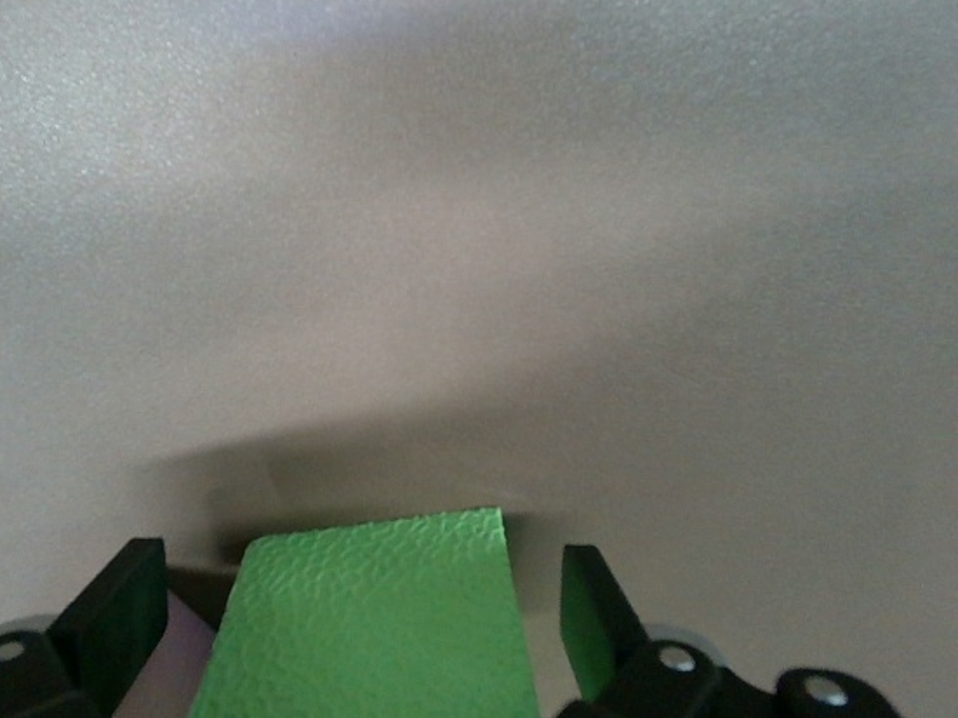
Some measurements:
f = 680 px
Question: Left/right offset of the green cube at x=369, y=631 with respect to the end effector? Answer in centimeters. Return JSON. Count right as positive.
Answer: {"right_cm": 0.3}

